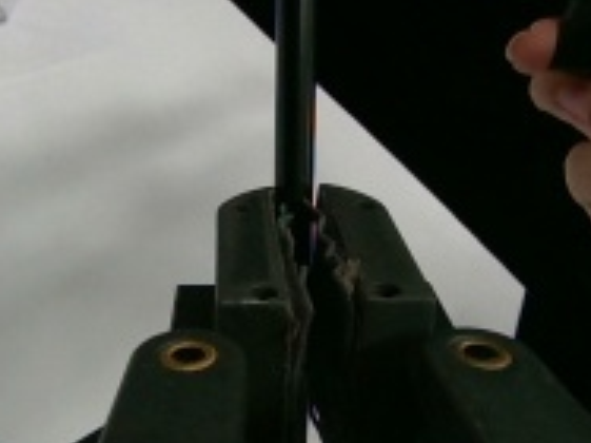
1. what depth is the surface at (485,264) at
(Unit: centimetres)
Somewhere near 52.3cm.
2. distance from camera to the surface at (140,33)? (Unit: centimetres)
41.8cm.
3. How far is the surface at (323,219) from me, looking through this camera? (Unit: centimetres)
Somewhere near 9.4cm.
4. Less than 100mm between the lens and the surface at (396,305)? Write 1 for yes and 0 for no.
1
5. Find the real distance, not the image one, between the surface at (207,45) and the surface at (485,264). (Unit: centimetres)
I'd say 25.7cm.
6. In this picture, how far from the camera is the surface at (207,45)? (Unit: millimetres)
I'd estimate 463mm.
